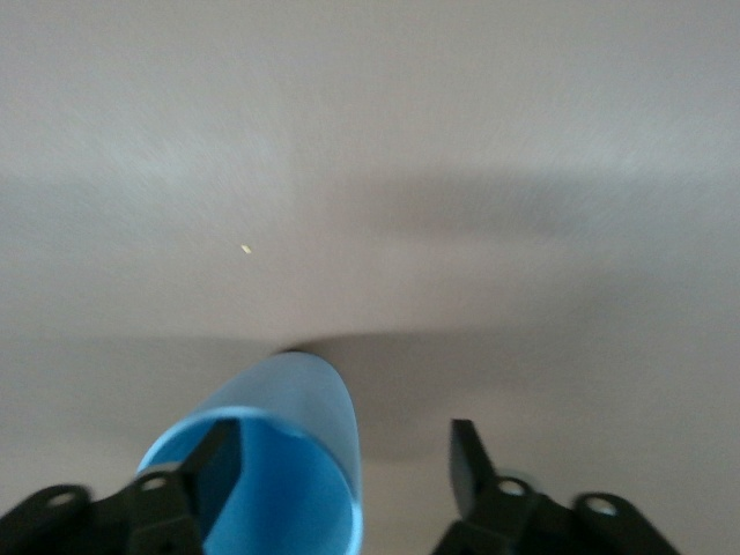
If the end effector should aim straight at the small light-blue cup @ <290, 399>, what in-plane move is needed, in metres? Left: 0.022 m, up: 0.016 m
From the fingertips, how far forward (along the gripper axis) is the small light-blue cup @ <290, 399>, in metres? 0.012 m
